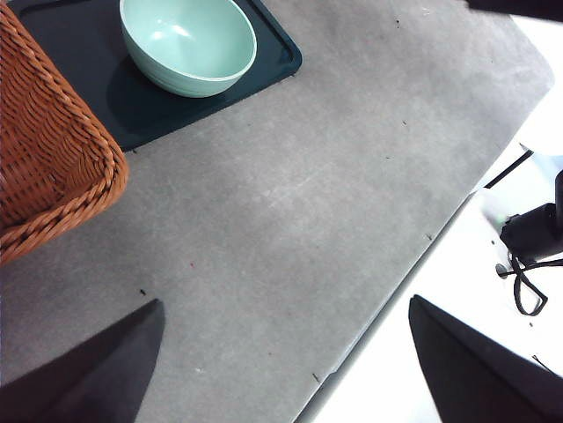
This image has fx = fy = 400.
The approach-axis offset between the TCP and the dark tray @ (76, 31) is 12 in.
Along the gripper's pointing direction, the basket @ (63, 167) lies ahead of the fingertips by 7 in.
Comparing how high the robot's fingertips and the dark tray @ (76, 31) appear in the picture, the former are lower.
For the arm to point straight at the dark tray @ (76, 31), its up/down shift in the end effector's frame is 4 in up.
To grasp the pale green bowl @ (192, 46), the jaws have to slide left.
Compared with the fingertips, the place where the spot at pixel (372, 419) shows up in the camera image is lower.
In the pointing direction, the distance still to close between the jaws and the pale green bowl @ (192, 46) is 13 in.
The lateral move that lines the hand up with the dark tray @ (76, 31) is 8 in left.
